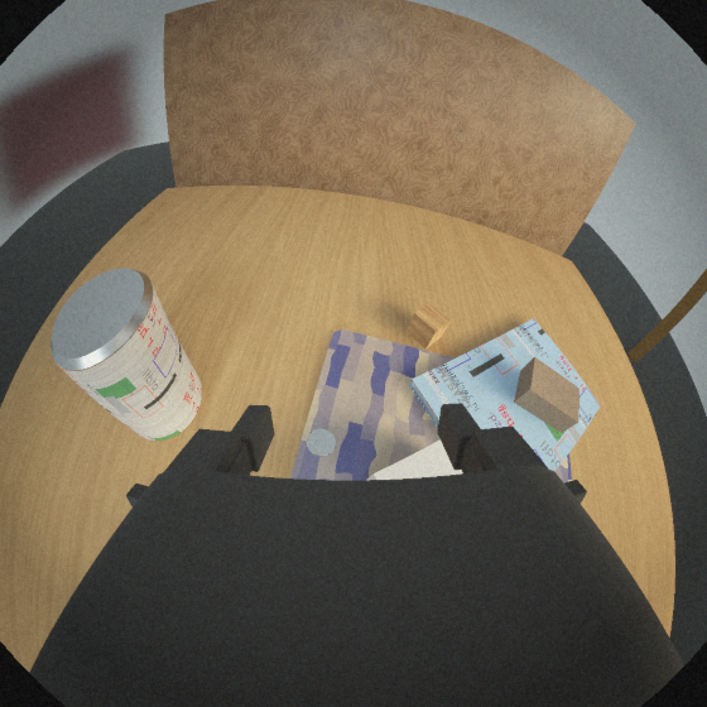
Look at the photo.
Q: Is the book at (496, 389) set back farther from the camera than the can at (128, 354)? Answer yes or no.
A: Yes.
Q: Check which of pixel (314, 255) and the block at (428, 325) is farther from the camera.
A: Pixel (314, 255).
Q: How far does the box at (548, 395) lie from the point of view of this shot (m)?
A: ~0.209 m.
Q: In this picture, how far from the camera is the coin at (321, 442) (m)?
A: ~0.196 m.
